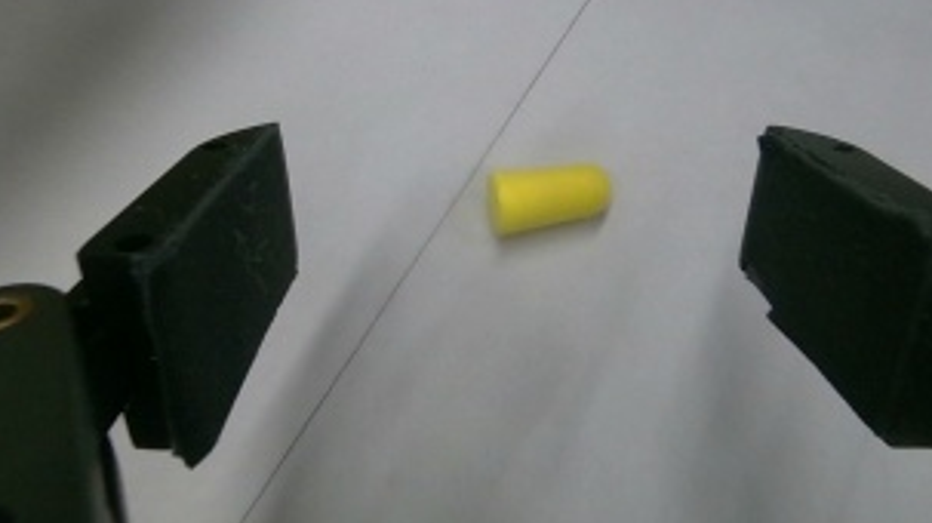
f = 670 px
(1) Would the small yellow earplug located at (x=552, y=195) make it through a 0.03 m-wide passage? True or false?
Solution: true
